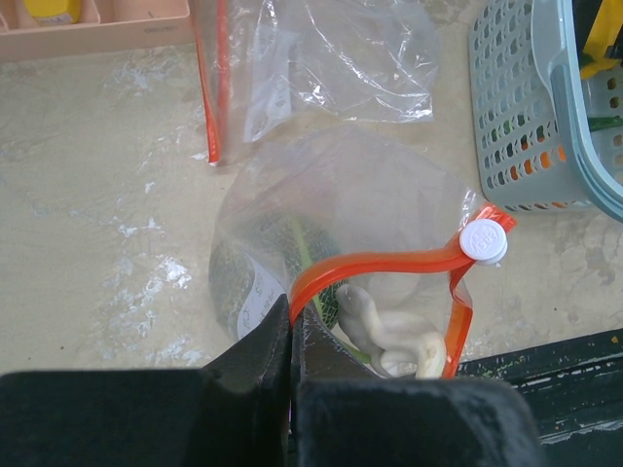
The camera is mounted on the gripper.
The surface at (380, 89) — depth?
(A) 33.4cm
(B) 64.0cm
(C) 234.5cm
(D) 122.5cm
A

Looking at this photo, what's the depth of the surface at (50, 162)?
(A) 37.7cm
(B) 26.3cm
A

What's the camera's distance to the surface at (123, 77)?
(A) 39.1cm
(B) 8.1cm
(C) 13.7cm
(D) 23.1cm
A

